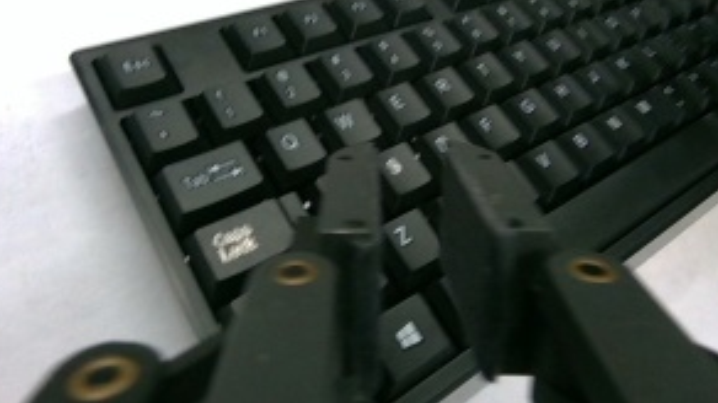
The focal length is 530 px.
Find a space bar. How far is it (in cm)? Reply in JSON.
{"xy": [613, 205], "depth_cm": 16.3}
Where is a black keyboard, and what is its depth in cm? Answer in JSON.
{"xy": [571, 55], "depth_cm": 19.4}
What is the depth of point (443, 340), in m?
0.127
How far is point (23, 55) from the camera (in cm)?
16.2
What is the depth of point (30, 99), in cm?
15.4
